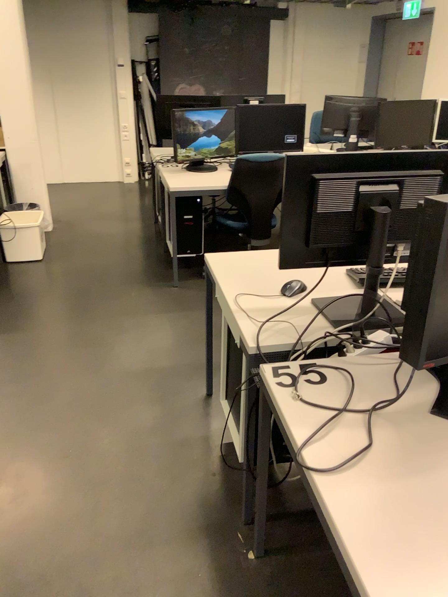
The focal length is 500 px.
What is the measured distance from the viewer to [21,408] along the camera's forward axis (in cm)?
231

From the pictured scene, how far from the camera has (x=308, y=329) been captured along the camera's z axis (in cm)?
153

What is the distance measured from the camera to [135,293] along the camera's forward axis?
347 centimetres

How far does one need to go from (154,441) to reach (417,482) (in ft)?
4.46

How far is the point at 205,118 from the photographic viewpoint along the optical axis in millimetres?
3707

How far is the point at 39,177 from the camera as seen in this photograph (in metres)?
4.57

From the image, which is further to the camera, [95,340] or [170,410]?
[95,340]

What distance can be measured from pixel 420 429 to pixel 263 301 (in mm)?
717

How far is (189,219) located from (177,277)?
442 mm

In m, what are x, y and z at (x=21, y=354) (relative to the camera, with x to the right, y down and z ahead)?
(-1.11, 0.34, 2.73)

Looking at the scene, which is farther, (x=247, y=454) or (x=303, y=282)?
(x=303, y=282)

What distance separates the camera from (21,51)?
4.25m

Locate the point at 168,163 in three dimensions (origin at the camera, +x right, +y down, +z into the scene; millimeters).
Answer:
(-435, -1017, 3920)

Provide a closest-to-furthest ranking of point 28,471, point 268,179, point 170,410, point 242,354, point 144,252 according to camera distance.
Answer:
1. point 242,354
2. point 28,471
3. point 170,410
4. point 268,179
5. point 144,252

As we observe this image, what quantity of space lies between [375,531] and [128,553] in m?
1.06

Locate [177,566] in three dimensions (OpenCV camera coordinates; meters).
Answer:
(-0.15, 0.88, 1.59)

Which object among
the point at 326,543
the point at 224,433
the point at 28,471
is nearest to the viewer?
the point at 326,543

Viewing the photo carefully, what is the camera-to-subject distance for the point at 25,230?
393 centimetres

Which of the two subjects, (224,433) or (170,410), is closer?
(224,433)

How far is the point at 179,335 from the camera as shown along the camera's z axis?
9.68 feet

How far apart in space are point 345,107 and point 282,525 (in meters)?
3.91

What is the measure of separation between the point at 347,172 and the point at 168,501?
51.7 inches

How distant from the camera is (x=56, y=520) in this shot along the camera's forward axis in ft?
5.74
